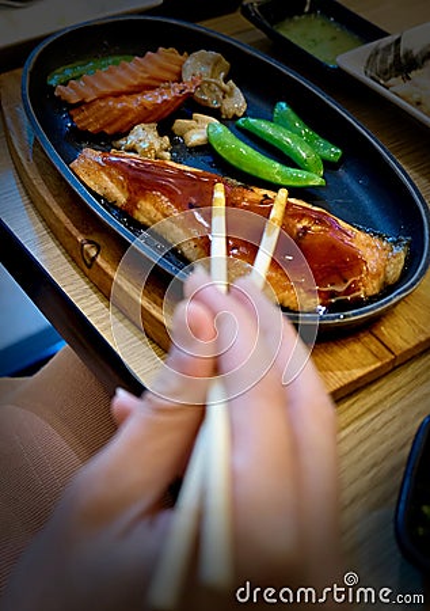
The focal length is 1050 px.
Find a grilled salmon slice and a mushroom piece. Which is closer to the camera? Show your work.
Grilled salmon slice: pixel (304, 224), depth ≈ 55.1 cm
Mushroom piece: pixel (215, 83), depth ≈ 65.0 cm
Depths: 55.1 < 65.0
Closer: grilled salmon slice
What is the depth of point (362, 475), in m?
0.490
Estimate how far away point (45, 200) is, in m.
0.574
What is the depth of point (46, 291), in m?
0.558
